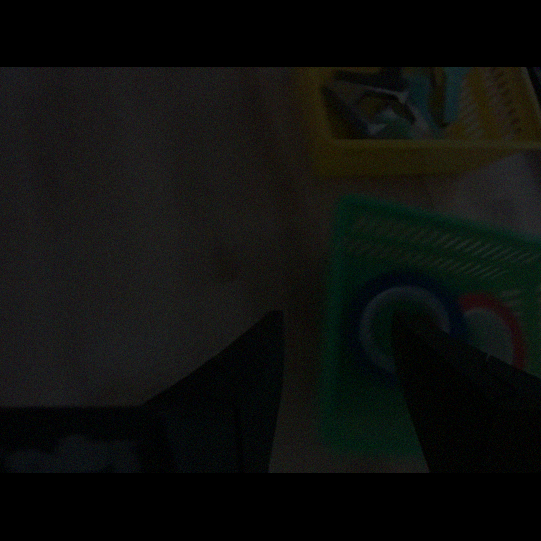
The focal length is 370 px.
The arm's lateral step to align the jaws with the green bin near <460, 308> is 7.1cm right.
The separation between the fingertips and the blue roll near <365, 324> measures 8.3cm.
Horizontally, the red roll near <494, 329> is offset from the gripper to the right.
